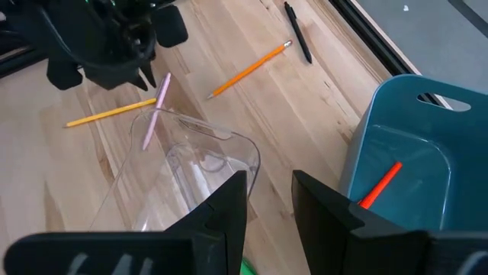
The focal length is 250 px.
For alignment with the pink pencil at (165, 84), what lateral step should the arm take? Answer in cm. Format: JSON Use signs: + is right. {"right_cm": -16.2}
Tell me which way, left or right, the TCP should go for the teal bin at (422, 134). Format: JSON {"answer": "right"}
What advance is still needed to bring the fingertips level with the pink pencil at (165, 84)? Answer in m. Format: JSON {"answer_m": 0.356}
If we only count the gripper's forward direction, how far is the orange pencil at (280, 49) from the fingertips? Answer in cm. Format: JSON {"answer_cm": 39.2}
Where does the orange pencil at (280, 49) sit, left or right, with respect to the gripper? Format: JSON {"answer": "right"}
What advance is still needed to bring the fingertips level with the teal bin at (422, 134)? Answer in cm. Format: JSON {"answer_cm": 26.8}
